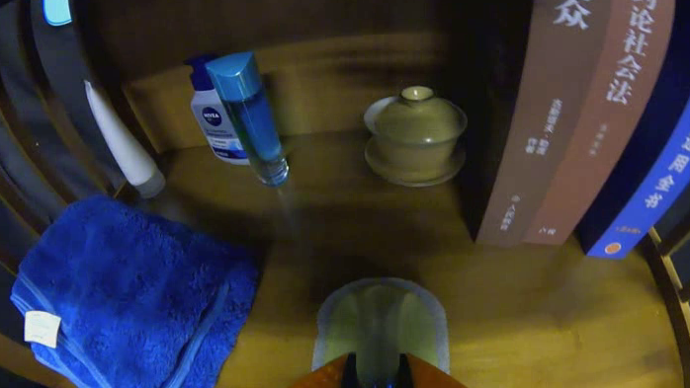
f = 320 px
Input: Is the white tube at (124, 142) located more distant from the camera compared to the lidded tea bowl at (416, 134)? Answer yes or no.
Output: Yes.
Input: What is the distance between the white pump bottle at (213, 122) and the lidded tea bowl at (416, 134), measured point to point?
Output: 19.0 cm.
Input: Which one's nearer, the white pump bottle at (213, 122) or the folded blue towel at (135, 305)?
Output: The folded blue towel.
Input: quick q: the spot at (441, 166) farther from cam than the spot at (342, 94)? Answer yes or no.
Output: No.
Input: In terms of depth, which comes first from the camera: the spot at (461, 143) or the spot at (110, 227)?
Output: The spot at (110, 227).
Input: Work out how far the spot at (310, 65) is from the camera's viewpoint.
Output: 27.8 cm.
